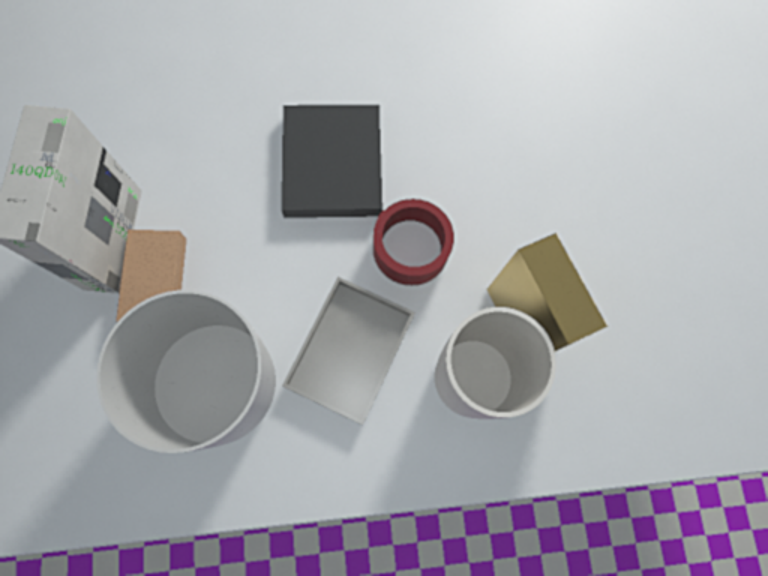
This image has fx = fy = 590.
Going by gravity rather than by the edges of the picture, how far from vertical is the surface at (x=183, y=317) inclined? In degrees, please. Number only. 3
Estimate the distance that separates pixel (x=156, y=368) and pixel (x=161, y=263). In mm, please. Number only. 125
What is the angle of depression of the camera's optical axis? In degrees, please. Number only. 75
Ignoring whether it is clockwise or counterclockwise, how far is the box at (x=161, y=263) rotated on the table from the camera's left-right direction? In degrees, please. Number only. 89
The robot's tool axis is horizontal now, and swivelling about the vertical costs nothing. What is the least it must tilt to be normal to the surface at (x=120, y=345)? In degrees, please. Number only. 2
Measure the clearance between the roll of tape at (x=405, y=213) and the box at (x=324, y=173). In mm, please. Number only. 7
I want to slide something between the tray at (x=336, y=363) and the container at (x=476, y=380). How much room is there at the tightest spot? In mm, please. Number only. 47
